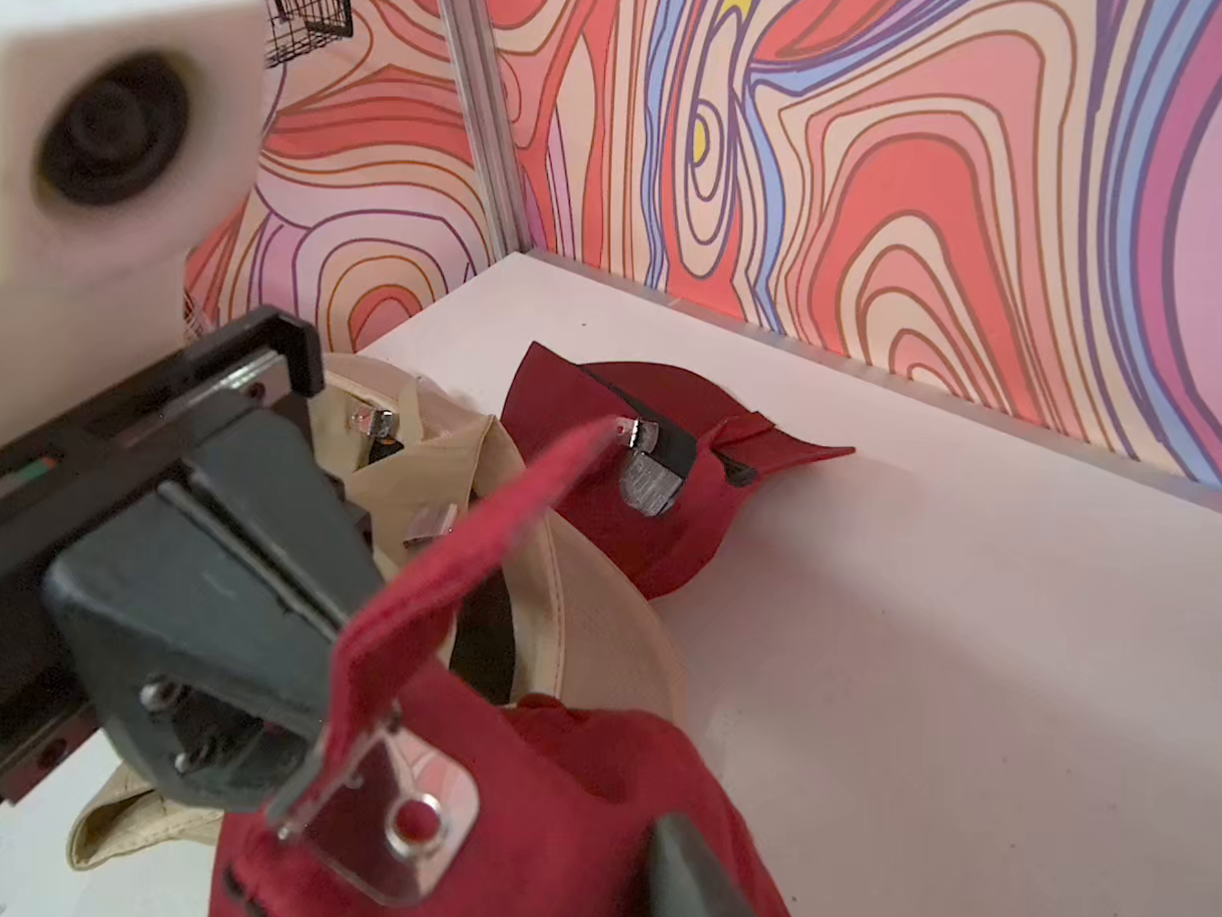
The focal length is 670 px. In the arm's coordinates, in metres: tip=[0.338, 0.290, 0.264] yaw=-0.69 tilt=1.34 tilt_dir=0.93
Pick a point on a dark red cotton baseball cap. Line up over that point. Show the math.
Dark red cotton baseball cap: at (560, 392)
Going straight down, the gripper lands at: (515, 852)
Gap right in the picture ≈ -0.001 m
Gap up in the picture ≈ 0.343 m
Picture right, in the arm's axes = (cos(yaw), sin(yaw)) = (cos(-0.69), sin(-0.69)) = (0.771, -0.637)
Picture up, in the arm's axes = (-sin(yaw), cos(yaw)) = (0.637, 0.771)
Move = gap right × picture right + gap up × picture up = -0.001 × (0.771, -0.637) + 0.343 × (0.637, 0.771) = (0.218, 0.265) m
Goal = tip + move = (0.338, 0.290) + (0.218, 0.265) = (0.556, 0.555) m
Distance to move = √(0.218² + 0.265²) = 0.343 m
Lined up to begin with (within 0.02 m)? 0.343 ≥ 0.02, so no
